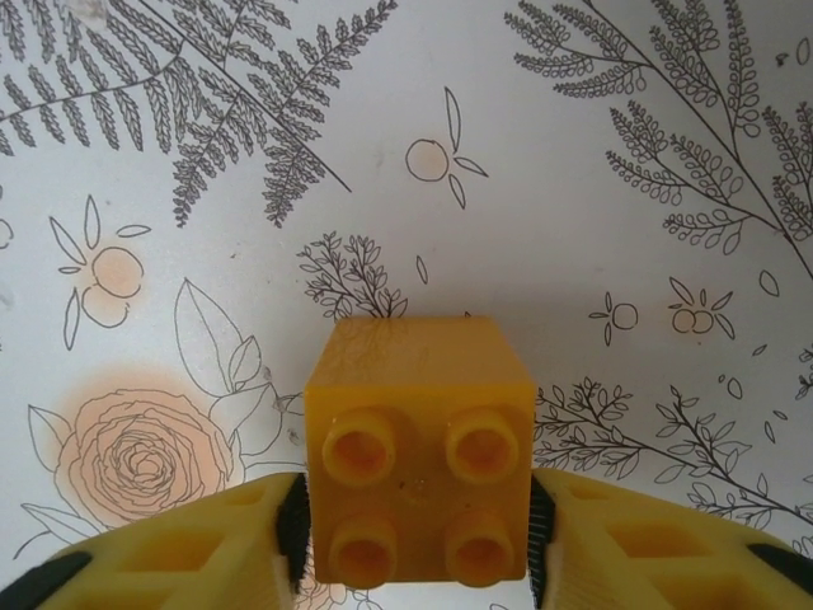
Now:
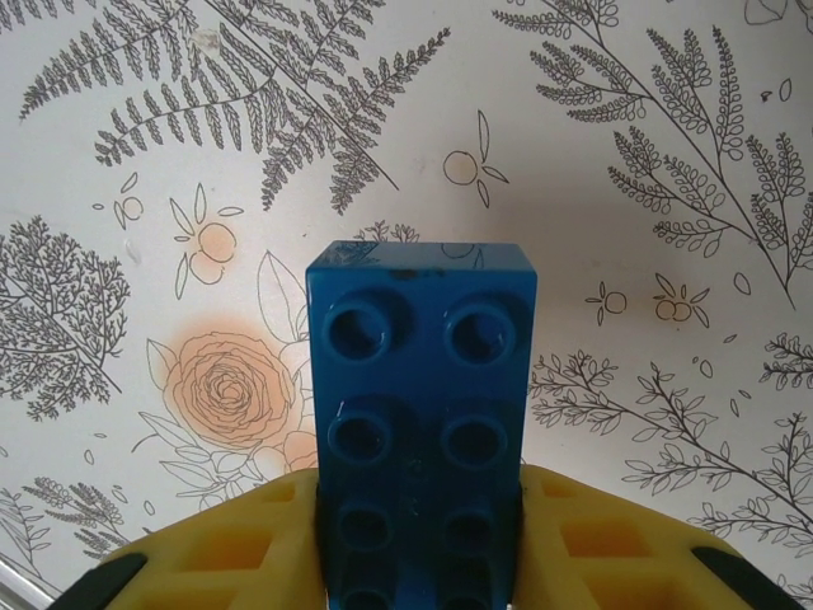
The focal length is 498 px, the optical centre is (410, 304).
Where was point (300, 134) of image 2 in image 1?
[220, 126]
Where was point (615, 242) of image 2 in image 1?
[620, 242]
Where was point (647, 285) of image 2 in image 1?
[660, 292]
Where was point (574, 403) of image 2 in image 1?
[584, 443]
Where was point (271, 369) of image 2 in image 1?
[199, 432]
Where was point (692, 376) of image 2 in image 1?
[719, 399]
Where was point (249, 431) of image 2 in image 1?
hidden
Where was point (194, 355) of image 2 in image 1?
[95, 422]
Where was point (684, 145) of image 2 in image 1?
[692, 121]
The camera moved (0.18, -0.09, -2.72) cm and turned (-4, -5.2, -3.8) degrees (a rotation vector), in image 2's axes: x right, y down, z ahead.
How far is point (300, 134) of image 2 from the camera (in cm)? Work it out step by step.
Same point in image 1: (220, 126)
Lens distortion: small
Corrected for the turn = (220, 126) rotated by (4, 5.2, 3.8) degrees = (279, 81)
Disparity in y = 81 - 134 = -53 px
Pixels from centre = 81 - 304 = -223 px
Depth = (focal length · move down - pixels from centre · move ahead) / disparity = (498 · (-0.09) - (-223) · (-2.72)) / (-53) = (-44.82 - 606.56) / (-53) = -651.38 / (-53) = 12.3 cm
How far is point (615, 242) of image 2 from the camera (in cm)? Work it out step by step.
Same point in image 1: (620, 242)
Lens distortion: small
Corrected for the turn = (620, 242) rotated by (4, 5.2, 3.8) degrees = (683, 219)
Disparity in x = 683 - 615 = 68 px
Pixels from centre = 683 - 410 = 273 px
Depth = (focal length · move right - pixels from centre · move ahead) / disparity = (498 · 0.18 - 273 · (-2.72)) / 68 = (89.64 - (-742.56)) / 68 = 832.2 / 68 = 12.2 cm
